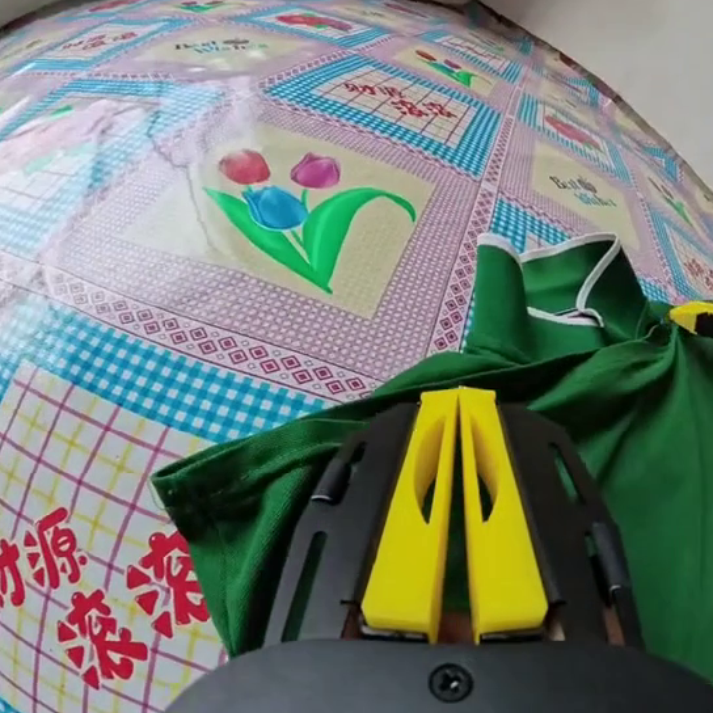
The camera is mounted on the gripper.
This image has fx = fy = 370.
Prompt: Give the depth of the spot at pixel (666, 214) relative to the camera.
Response: 644 millimeters

Prompt: Tell me the distance between the camera and the spot at pixel (600, 104).
Response: 997 millimeters

Prompt: what depth is the spot at pixel (193, 185) at
Response: 331 millimeters

Prompt: Based on this photo, what's the distance between the spot at pixel (193, 617) and the spot at pixel (193, 185)?
Response: 348 millimeters

Prompt: Which one's nearer, the spot at pixel (621, 323) or the spot at pixel (193, 617)?
Response: the spot at pixel (193, 617)

Prompt: Tell me the distance from the viewpoint to the spot at pixel (168, 439).
Response: 221 millimeters

Prompt: From the camera, how far is the spot at pixel (488, 207)?
Response: 416 millimeters

